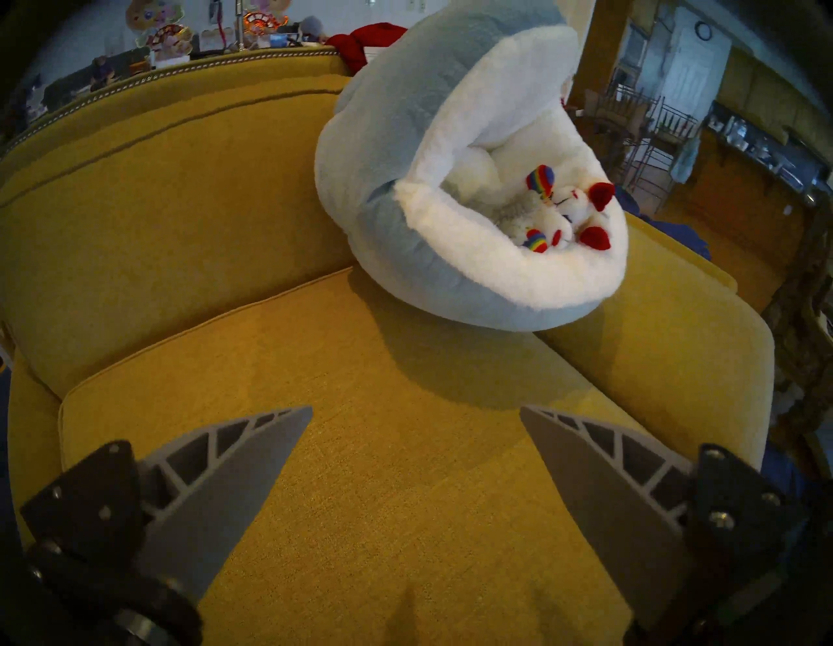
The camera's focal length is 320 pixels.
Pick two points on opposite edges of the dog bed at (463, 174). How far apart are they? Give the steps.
Physical size ~ 27.1 cm
Endpoints: (423, 20), (504, 330)
Size in pixels = sqrt((504 - 423)**2 + (330 - 20)**2) = 320 px
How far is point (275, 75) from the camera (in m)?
0.516
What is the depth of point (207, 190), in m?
0.353
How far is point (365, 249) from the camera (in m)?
0.276
